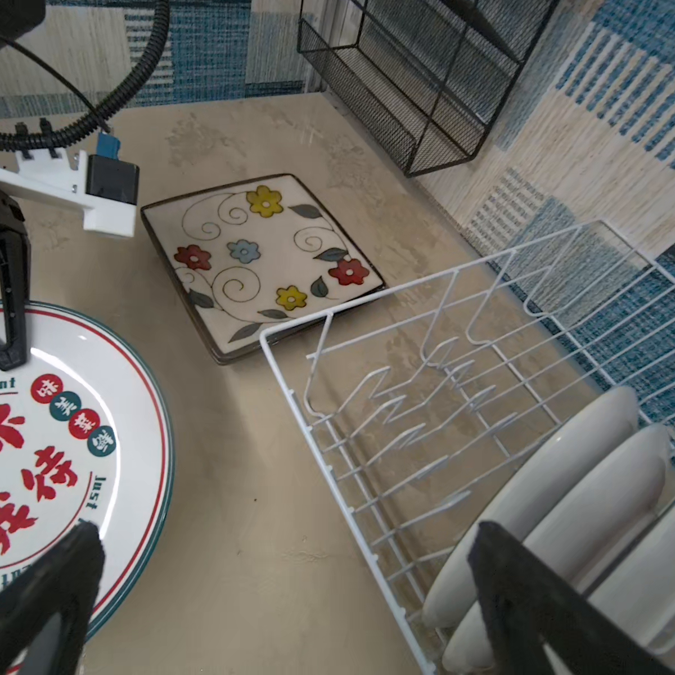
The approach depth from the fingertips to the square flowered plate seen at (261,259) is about 36.6 cm.
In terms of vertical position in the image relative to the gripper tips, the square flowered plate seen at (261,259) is further up.
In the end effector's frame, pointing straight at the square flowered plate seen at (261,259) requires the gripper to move down.
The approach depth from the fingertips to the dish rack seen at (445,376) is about 30.9 cm.
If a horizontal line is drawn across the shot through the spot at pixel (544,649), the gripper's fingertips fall above it.
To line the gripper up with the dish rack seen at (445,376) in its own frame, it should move 17.8 cm right and 14.7 cm down.
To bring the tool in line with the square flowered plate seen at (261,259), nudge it left.
